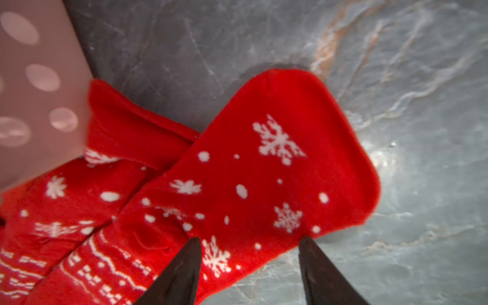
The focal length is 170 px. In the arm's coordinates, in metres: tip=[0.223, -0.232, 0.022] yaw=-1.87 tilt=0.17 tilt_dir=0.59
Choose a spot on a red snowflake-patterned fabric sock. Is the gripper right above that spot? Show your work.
Red snowflake-patterned fabric sock: at (53, 211)
Spot straight below the gripper: (246, 247)
Error right in the picture ~ -0.099 m
Error up in the picture ~ 0.022 m
Picture right, in the arm's axes = (cos(yaw), sin(yaw)) = (cos(-1.87), sin(-1.87)) = (-0.295, -0.956)
Picture up, in the arm's axes = (-sin(yaw), cos(yaw)) = (0.956, -0.295)
Move = error right * picture right + error up * picture up = -0.099 * (-0.295, -0.956) + 0.022 * (0.956, -0.295) = (0.050, 0.088) m
New position = tip + move = (0.223, -0.232) + (0.050, 0.088) = (0.273, -0.144) m
Length of the move = sqrt(0.050**2 + 0.088**2) = 0.101 m
Lined up (within 0.02 m)? 0.101 >= 0.02, so no
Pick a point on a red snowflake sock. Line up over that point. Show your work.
Red snowflake sock: at (275, 178)
Spot straight below the gripper: (246, 247)
Error right in the picture ~ 0.014 m
Error up in the picture ~ 0.040 m
Picture right, in the arm's axes = (cos(yaw), sin(yaw)) = (cos(-1.87), sin(-1.87)) = (-0.295, -0.956)
Picture up, in the arm's axes = (-sin(yaw), cos(yaw)) = (0.956, -0.295)
Move = error right * picture right + error up * picture up = 0.014 * (-0.295, -0.956) + 0.040 * (0.956, -0.295) = (0.034, -0.025) m
New position = tip + move = (0.223, -0.232) + (0.034, -0.025) = (0.257, -0.257) m
Length of the move = sqrt(0.034**2 + (-0.025)**2) = 0.042 m
Lined up to begin with (within 0.02 m)? 0.042 >= 0.02, so no
